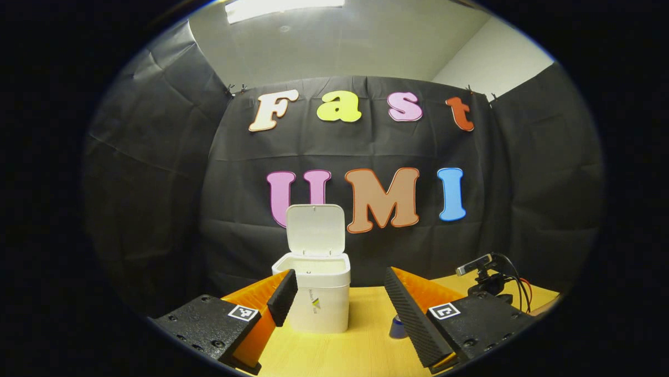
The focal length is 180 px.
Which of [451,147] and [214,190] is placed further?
[214,190]

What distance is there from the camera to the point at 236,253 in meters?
0.735

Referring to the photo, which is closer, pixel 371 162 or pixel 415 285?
pixel 415 285

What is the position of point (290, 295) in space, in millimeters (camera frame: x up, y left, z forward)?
(-99, 37, 115)

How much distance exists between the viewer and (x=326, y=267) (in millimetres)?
523

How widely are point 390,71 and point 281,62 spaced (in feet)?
4.489

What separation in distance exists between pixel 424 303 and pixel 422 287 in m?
0.020

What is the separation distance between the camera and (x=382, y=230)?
28.62 inches

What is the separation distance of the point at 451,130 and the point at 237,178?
1131mm

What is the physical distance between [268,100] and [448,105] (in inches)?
41.27

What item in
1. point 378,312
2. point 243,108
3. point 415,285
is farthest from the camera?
point 243,108

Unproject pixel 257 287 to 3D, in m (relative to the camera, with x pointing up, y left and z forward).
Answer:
(-0.080, 0.056, 0.098)

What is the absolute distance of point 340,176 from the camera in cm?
74.7

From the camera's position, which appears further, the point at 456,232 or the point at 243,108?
the point at 243,108

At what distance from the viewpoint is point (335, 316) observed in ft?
1.120

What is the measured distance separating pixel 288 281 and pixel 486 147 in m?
1.046

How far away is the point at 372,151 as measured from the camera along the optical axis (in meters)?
0.755

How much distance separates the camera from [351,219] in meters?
0.733

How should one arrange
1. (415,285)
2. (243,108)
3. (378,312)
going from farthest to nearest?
1. (243,108)
2. (378,312)
3. (415,285)

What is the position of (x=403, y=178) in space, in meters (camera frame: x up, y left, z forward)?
(0.047, -0.299, 0.714)

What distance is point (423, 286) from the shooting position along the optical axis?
0.094 metres

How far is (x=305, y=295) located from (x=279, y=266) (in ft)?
0.370

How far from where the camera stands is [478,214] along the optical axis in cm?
64.9
